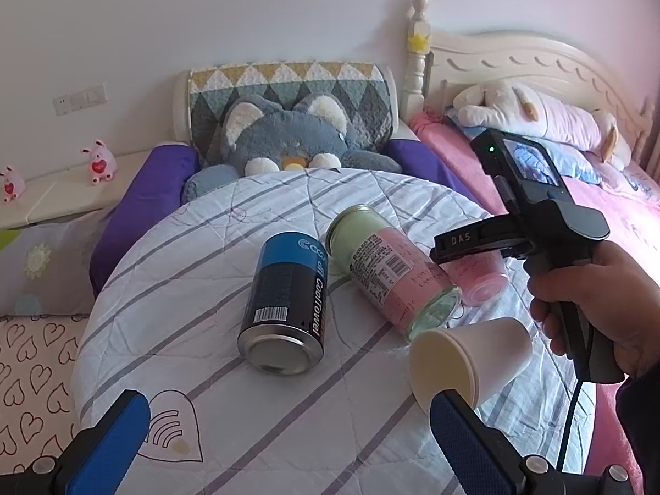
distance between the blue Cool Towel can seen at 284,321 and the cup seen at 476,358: 134 mm
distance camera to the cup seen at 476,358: 195 mm
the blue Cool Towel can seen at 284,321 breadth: 59 mm
